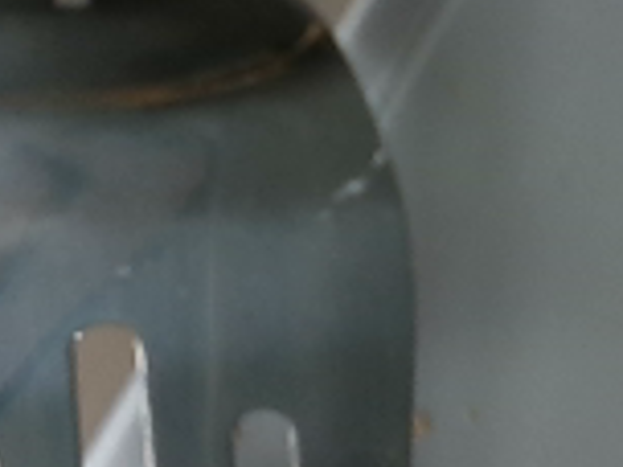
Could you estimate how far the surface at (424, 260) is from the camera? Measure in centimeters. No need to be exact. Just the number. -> 16
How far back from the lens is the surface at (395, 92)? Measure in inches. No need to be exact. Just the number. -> 6
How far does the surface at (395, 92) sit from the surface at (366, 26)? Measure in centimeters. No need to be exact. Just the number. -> 1
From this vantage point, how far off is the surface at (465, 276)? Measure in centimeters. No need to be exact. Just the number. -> 16
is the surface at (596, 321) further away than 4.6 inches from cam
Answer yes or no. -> Yes.
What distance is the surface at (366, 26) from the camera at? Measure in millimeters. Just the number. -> 154
